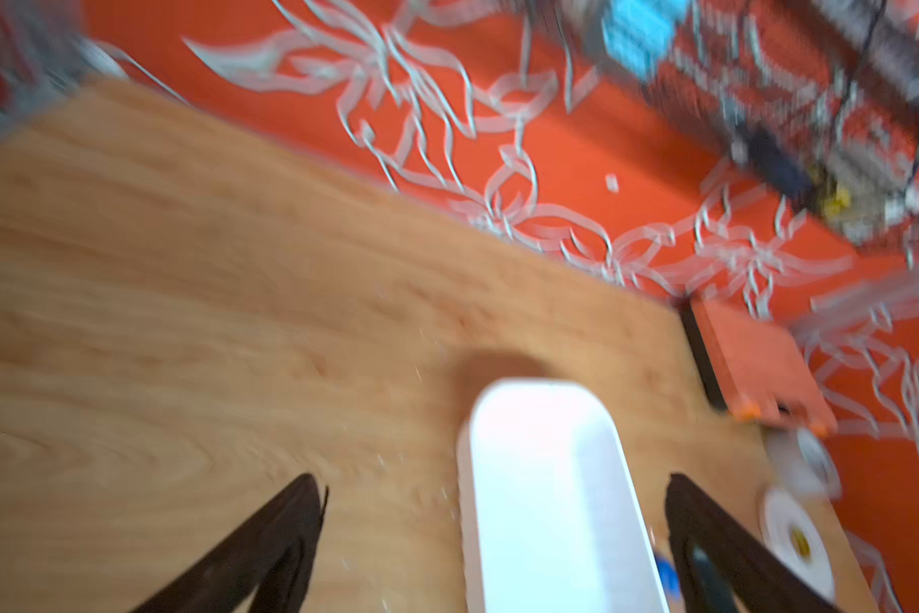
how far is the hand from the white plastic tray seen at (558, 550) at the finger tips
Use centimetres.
approximately 30.1 centimetres
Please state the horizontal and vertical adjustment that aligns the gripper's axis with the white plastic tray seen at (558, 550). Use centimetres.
right: 6.1 centimetres, down: 26.5 centimetres
